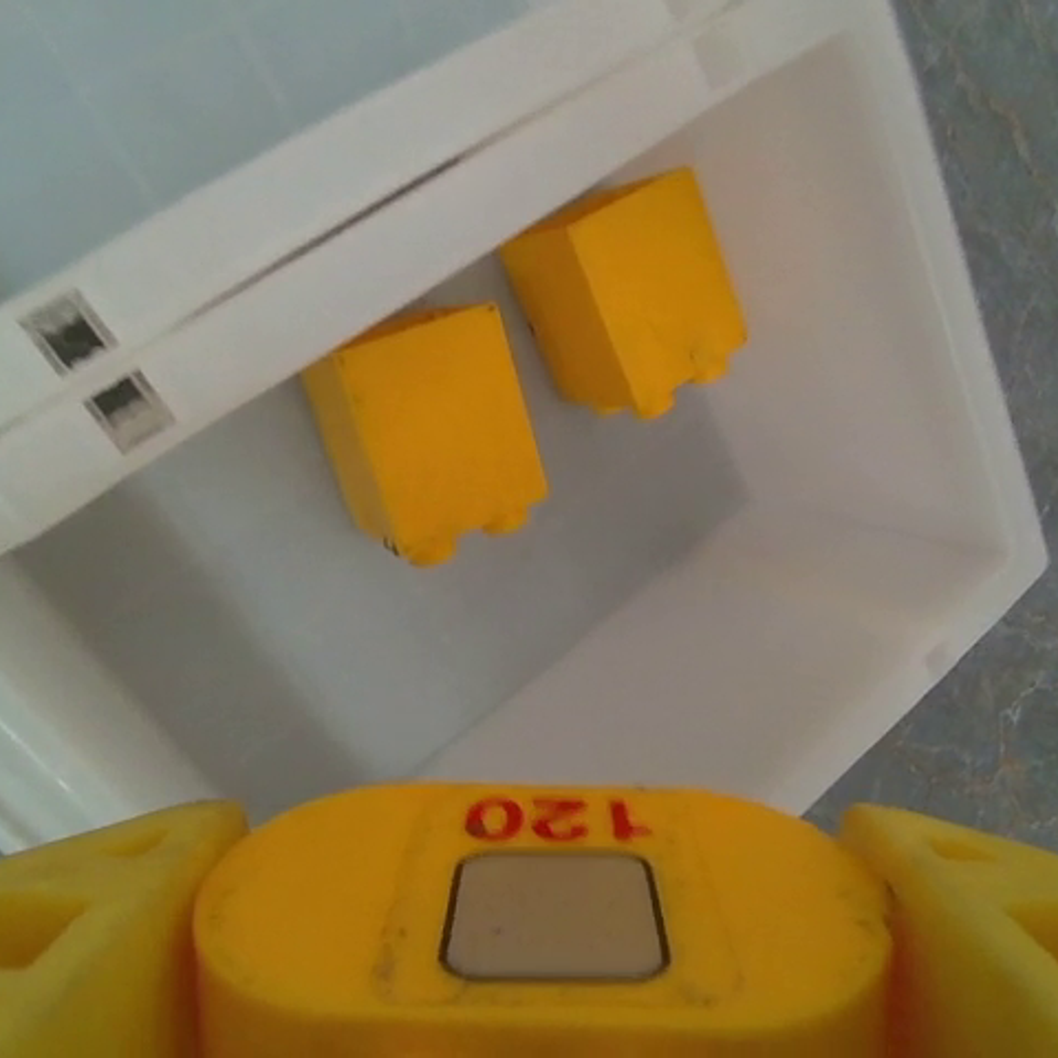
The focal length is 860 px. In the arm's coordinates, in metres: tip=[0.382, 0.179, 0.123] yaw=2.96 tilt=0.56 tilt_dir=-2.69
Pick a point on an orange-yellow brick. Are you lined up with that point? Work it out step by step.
Orange-yellow brick: at (620, 281)
Going straight down, the gripper lands at: (547, 845)
Error right in the picture ≈ 0.050 m
Error up in the picture ≈ 0.071 m
Picture right, in the arm's axes = (cos(yaw), sin(yaw)) = (cos(2.96), sin(2.96)) = (-0.984, 0.181)
Picture up, in the arm's axes = (-sin(yaw), cos(yaw)) = (-0.181, -0.984)
Move = error right × picture right + error up × picture up = 0.050 × (-0.984, 0.181) + 0.071 × (-0.181, -0.984) = (-0.062, -0.061) m
Target = tip + move = (0.382, 0.179) + (-0.062, -0.061) = (0.320, 0.118) m
Distance to move = √((-0.062)² + (-0.061)²) = 0.087 m
Lined up (within 0.02 m)? 0.087 ≥ 0.02, so no
